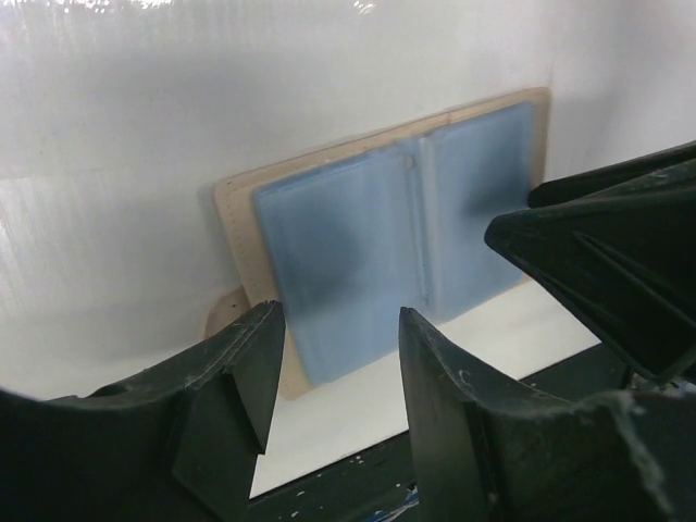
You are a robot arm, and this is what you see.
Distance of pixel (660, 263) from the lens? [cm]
13.8
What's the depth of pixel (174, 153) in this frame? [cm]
13.6
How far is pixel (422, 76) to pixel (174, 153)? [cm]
9.9
